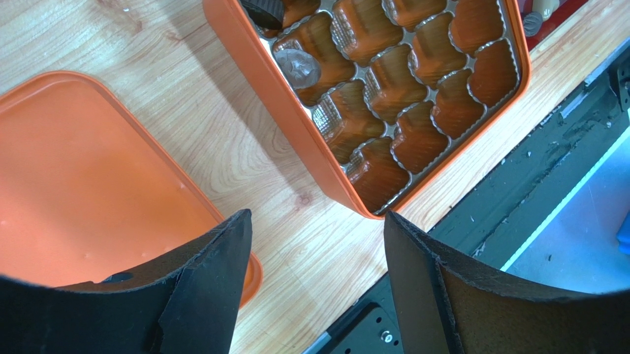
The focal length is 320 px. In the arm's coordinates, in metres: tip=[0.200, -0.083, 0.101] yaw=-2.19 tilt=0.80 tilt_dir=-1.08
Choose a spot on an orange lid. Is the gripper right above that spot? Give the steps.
Orange lid: at (96, 184)
Where the gripper would land: (264, 183)
Offset right in the image ~ -0.103 m
Offset up in the image ~ 0.007 m
Image right, in the arm's axes = (cos(yaw), sin(yaw)) = (cos(-2.19), sin(-2.19)) = (-0.580, -0.814)
Image up, in the arm's axes = (-sin(yaw), cos(yaw)) = (0.814, -0.580)
Move = offset right * image right + offset up * image up = -0.103 * (-0.580, -0.814) + 0.007 * (0.814, -0.580) = (0.065, 0.080) m
Target = tip + move = (0.200, -0.083) + (0.065, 0.080) = (0.265, -0.003) m
Length of the move = sqrt(0.065**2 + 0.080**2) = 0.103 m
Lined up (within 0.02 m)? 0.103 >= 0.02, so no
